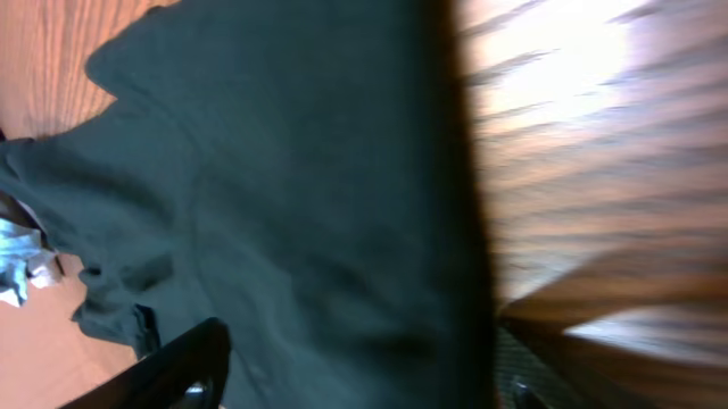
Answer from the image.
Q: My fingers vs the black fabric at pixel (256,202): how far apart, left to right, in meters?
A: 0.041 m left.
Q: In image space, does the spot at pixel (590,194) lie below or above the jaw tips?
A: Above.
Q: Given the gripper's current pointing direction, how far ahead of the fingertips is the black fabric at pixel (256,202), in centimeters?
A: 5.8 cm.
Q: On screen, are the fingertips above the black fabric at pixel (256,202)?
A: No.
